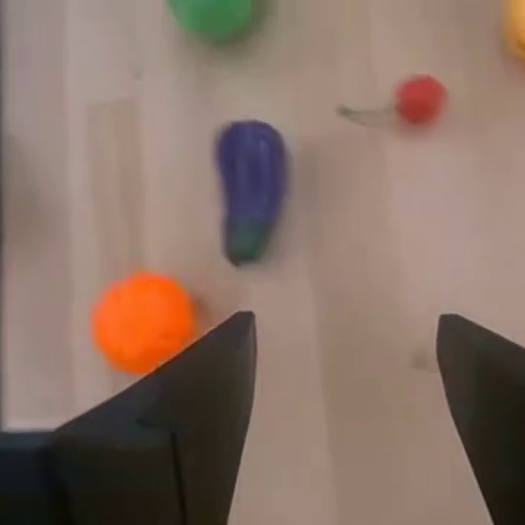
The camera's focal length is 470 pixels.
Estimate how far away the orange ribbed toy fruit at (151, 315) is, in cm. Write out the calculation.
True size: about 4.8 cm
Endpoints: (100, 349), (185, 293)
Size in pixels = sqrt((185 - 100)^2 + (349 - 293)^2) = 102 px
Depth = focal length * true size / size in pixels = 470 * 4.8 / 102 = 22.1 cm
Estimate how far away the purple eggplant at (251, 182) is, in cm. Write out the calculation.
True size: about 7.0 cm
Endpoints: (251, 121), (251, 261)
Size in pixels = 261 - 121 = 140 px
Depth = focal length * true size / size in pixels = 470 * 7.0 / 140 = 23.5 cm
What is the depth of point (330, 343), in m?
0.249
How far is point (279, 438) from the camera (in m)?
0.245
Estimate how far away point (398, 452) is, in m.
0.237
